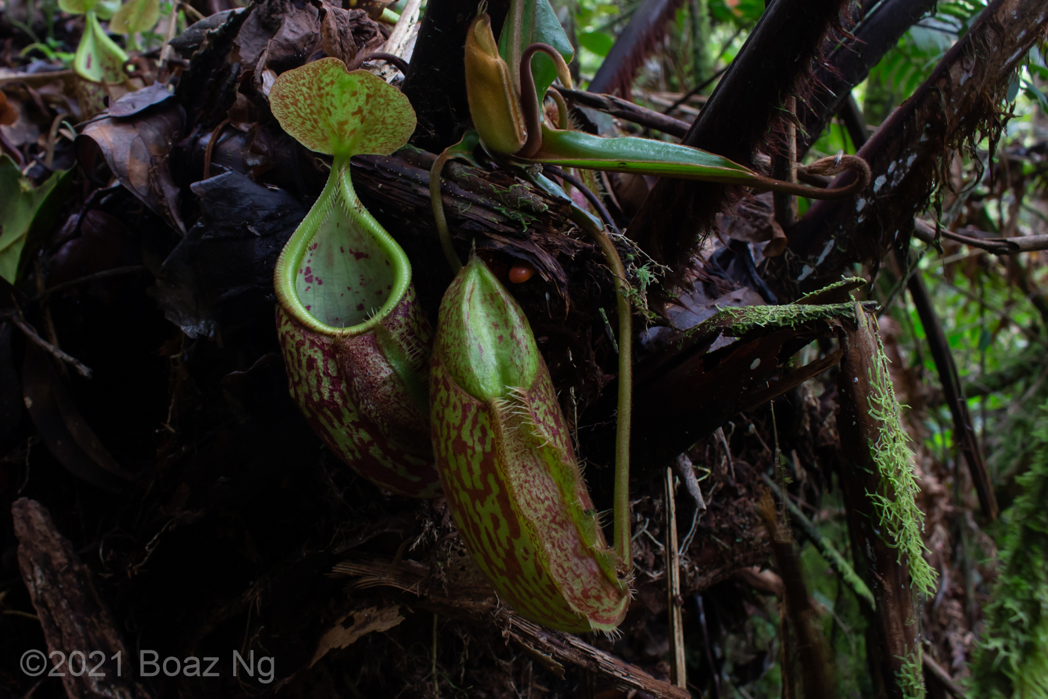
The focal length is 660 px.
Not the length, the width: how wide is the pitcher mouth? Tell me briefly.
About 0.044 metres across.

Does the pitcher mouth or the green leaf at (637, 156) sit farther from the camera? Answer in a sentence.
The pitcher mouth sits farther back.

